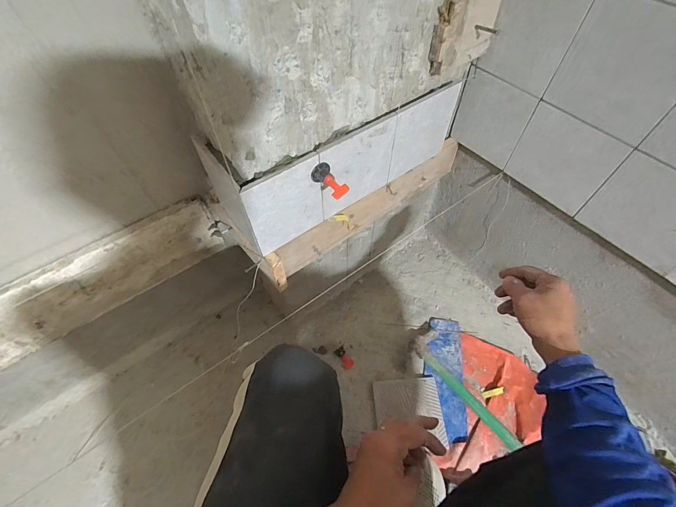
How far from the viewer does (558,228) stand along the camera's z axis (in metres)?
0.648

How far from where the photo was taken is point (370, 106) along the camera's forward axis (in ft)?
1.653

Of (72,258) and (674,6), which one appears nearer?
(674,6)

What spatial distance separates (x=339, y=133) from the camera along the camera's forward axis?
1.609 ft

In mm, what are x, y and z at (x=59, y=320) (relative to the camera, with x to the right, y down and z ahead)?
(-517, 124, 617)

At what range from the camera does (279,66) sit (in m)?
0.370

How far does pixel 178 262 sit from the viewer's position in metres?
0.697

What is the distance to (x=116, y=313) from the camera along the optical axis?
749 mm

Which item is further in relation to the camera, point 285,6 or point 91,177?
point 91,177

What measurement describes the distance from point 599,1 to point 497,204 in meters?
0.385

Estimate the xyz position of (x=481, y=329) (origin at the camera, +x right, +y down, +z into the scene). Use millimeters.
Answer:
(376, 200, 860)

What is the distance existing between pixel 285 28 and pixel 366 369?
728 millimetres

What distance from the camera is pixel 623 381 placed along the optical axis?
2.292 ft

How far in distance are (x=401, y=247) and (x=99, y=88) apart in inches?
30.90

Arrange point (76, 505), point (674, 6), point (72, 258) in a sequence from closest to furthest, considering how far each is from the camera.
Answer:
point (674, 6) → point (72, 258) → point (76, 505)

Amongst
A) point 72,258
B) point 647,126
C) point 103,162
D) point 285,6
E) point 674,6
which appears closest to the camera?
point 285,6

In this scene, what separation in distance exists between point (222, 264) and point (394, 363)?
1.661 feet

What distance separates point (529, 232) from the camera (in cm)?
71.1

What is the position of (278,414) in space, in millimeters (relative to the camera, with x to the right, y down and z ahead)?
(-62, 169, 346)

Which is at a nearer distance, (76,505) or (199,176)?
(199,176)

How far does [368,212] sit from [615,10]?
17.68 inches

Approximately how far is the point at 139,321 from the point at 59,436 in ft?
1.032

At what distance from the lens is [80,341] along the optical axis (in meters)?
0.732
